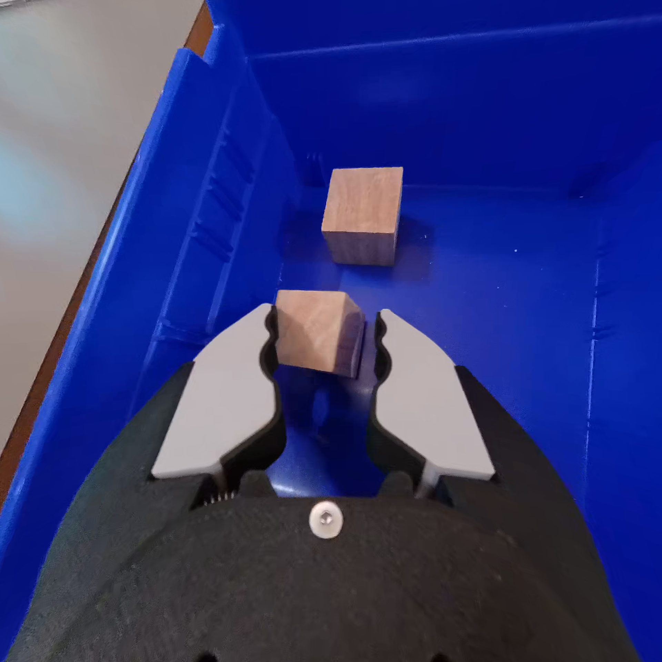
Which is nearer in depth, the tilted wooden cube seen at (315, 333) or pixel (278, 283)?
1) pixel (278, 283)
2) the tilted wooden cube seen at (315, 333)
2
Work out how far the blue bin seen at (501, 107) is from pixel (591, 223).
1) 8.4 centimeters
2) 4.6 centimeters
1
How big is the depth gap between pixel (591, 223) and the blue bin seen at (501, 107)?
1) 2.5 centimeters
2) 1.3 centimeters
1
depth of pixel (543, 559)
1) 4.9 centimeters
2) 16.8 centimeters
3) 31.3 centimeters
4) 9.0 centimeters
1
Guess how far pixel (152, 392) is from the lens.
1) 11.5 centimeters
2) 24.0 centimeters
1
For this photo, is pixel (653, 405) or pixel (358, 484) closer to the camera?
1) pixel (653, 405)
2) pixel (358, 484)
1
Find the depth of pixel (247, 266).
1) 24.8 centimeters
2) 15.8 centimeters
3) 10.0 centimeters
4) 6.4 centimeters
2
